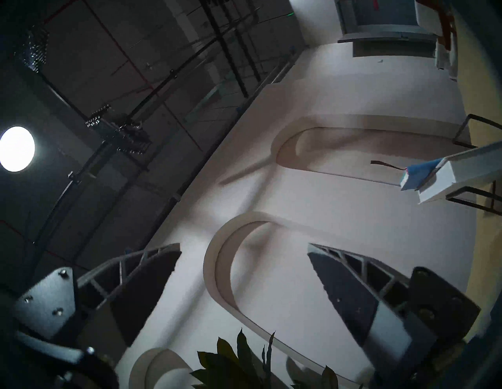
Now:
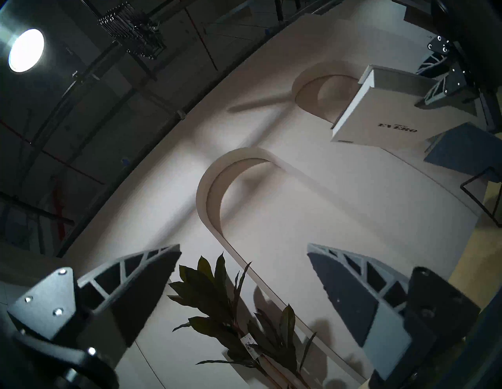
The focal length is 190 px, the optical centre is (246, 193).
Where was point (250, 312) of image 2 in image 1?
[286, 385]
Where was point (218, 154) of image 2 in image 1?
[217, 227]
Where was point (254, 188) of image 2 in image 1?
[260, 252]
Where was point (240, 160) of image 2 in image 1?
[240, 227]
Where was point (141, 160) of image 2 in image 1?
[144, 248]
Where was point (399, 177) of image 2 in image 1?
[395, 201]
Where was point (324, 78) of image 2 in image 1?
[297, 135]
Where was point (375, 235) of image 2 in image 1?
[393, 265]
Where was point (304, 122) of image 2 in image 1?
[290, 177]
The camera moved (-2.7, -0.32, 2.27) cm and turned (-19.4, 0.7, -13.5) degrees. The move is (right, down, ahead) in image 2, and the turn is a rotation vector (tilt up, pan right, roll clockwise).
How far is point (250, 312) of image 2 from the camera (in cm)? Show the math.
Same point in image 1: (286, 385)
Lens distortion: too large to triangulate
Estimated depth: about 115.5 cm
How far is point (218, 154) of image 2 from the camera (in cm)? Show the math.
Same point in image 1: (217, 227)
Lens distortion: small
Without the rotation = (217, 227) rotated by (19.4, -0.7, 13.5) degrees = (215, 155)
Shift in x = 215 - 218 = -3 px, too small to triangulate
Estimated depth: about 173.3 cm
